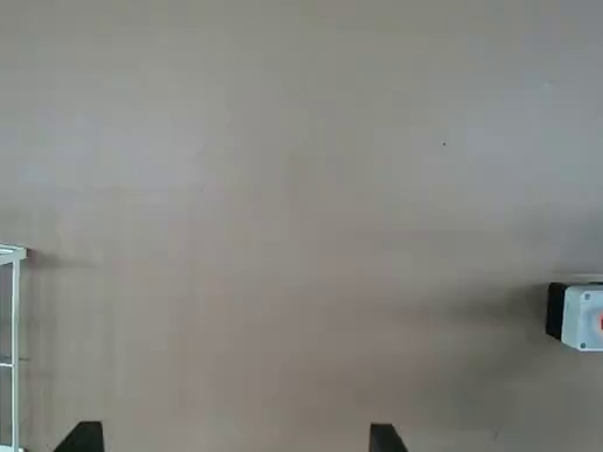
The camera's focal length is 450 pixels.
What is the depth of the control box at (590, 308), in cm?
52.5
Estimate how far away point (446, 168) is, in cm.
54.9
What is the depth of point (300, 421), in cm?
62.5
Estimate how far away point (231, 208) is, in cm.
57.1
